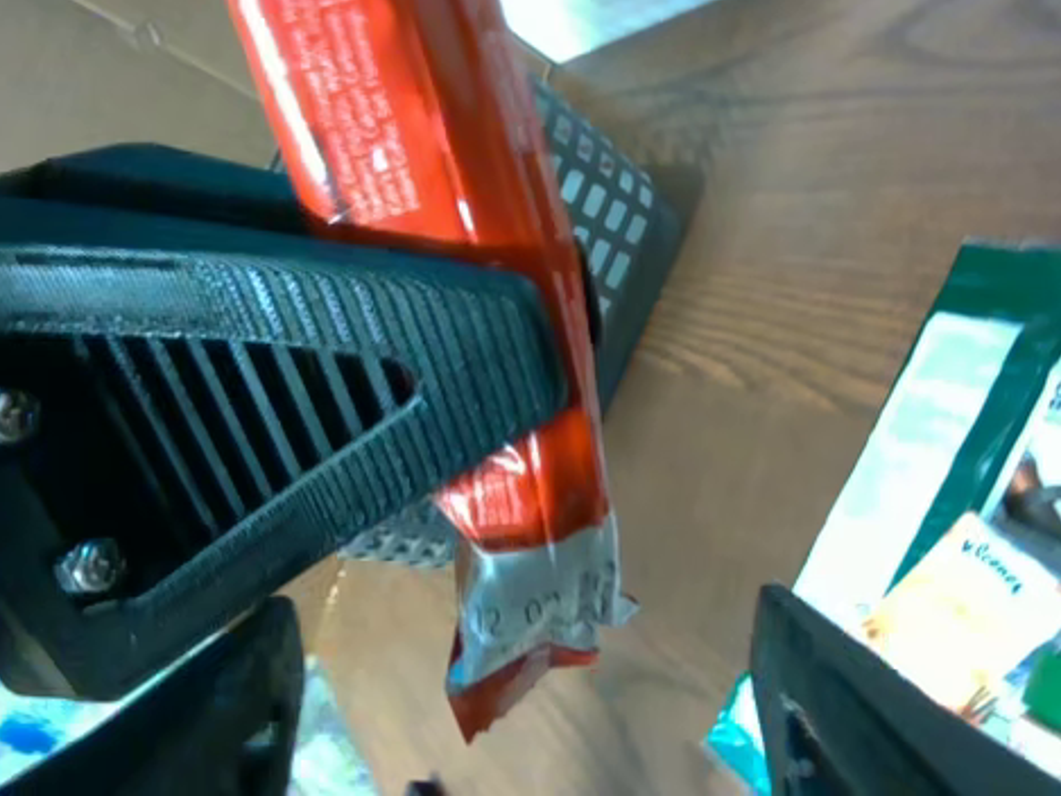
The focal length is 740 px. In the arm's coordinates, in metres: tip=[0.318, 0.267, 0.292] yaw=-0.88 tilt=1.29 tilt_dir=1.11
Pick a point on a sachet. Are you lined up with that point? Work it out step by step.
Sachet: pixel (530, 595)
Where the gripper would land if it went straight down: (509, 654)
Offset right in the picture ≈ 0.006 m
Offset up in the picture ≈ 0.006 m
Picture right, in the arm's axes = (cos(yaw), sin(yaw)) = (cos(-0.88), sin(-0.88)) = (0.637, -0.771)
Picture up, in the arm's axes = (-sin(yaw), cos(yaw)) = (0.771, 0.637)
Move = offset right * picture right + offset up * picture up = 0.006 * (0.637, -0.771) + 0.006 * (0.771, 0.637) = (0.008, -0.001) m
New position = tip + move = (0.318, 0.267) + (0.008, -0.001) = (0.326, 0.266) m
Distance to move = sqrt(0.008^2 + (-0.001)^2) = 0.008 m
Lined up (within 0.02 m)? 0.008 < 0.02, so yes
